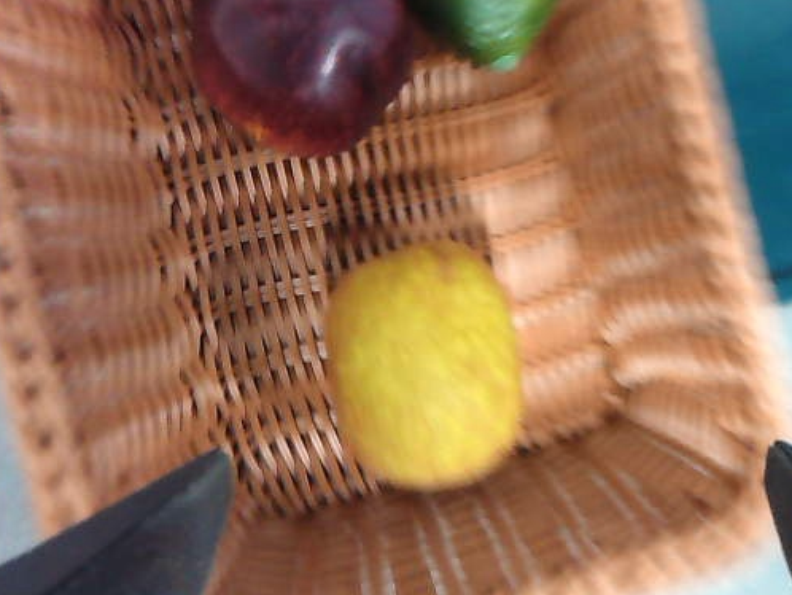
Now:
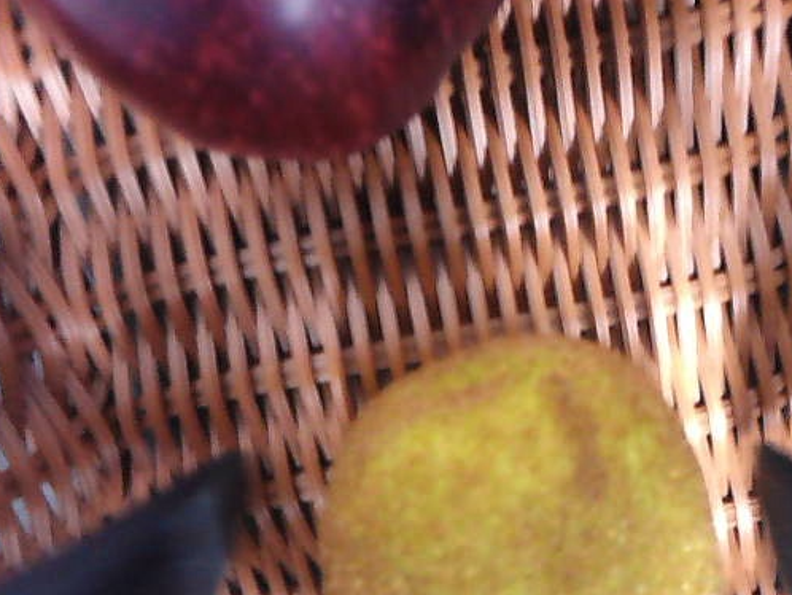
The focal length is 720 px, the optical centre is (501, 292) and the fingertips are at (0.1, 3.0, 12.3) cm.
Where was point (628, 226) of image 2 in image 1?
[474, 205]
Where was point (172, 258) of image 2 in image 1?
[235, 223]
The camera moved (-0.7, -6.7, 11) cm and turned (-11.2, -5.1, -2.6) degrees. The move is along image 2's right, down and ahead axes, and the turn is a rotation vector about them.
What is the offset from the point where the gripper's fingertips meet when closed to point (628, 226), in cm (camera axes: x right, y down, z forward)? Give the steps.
Same point in image 1: (474, 205)
Lens distortion: small
Corrected for the turn = (474, 205) rotated by (11.2, 5.1, 2.6) degrees = (546, 57)
Shift in y = 57 - 226 = -169 px
Pixels from centre = 57 - 292 = -235 px
Depth = (focal length × move down - pixels from centre × move ahead) / shift = (720 × (-6.7) - (-235) × 11) / (-169) = (-4824 - (-2585)) / (-169) = -2239 / (-169) = 13.2 cm
Right of the camera = (x - centre x) × depth / focal length = (628 - 501) × 13.2 / 720 = 2.3 cm
Down from the camera = (y - centre y) × depth / focal length = (226 - 292) × 13.2 / 720 = -1.2 cm
From the fingertips = (right, down, depth) - fingertips = (2.3, -1.2, 13.2) - (0.1, 3.0, 12.3) = (2.2, -4.2, 0.9) cm
Is that point where the fingertips would close? no
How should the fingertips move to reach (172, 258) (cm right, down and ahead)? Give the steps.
Same point in image 1: (235, 223)
Lens distortion: small
Corrected for the turn = (235, 223) rotated by (11.2, 5.1, 2.6) degrees = (303, 70)
Shift in y = 70 - 258 = -188 px
Pixels from centre = 70 - 292 = -222 px
Depth = (focal length × move down - pixels from centre × move ahead) / shift = (720 × (-6.7) - (-222) × 11) / (-188) = (-4824 - (-2442)) / (-188) = -2382 / (-188) = 12.7 cm
Right of the camera = (x - centre x) × depth / focal length = (172 - 501) × 12.7 / 720 = -5.8 cm
Down from the camera = (y - centre y) × depth / focal length = (258 - 292) × 12.7 / 720 = -0.6 cm
From the fingertips = (right, down, depth) - fingertips = (-5.8, -0.6, 12.7) - (0.1, 3.0, 12.3) = (-5.9, -3.6, 0.4) cm
Is that point where the fingertips would close? no
